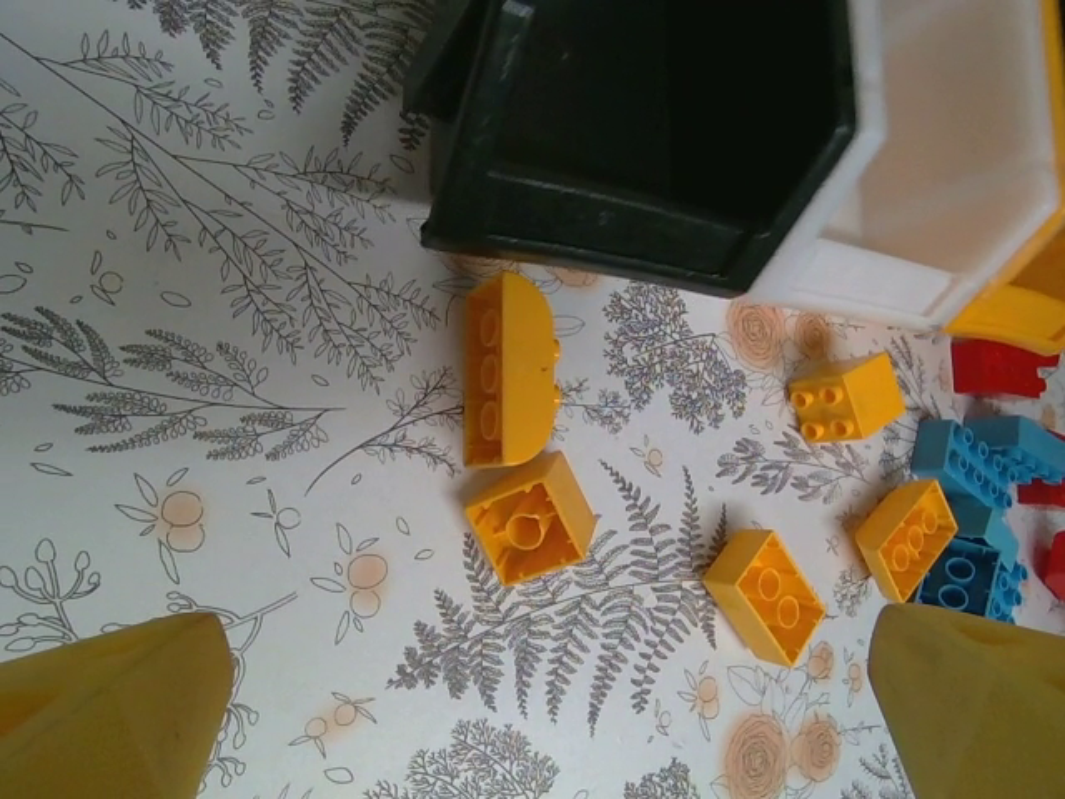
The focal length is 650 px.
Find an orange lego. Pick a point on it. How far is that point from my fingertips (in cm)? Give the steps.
Where the fingertips would meet: at (550, 637), depth ≈ 9.4 cm
Orange lego: at (756, 583), depth ≈ 26.4 cm
Forward = object depth − fingertip depth = 26.4 − 9.4 = 17.0 cm
Right of the fingertips ≈ 8.7 cm
Down from the fingertips ≈ 4.0 cm
Total distance = √(forward² + right² + down²) = √(17.0² + 8.7² + 4.0²) = 19.5 cm
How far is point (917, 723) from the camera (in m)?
0.08
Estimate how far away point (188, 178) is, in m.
0.20
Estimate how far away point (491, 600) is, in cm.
22.9
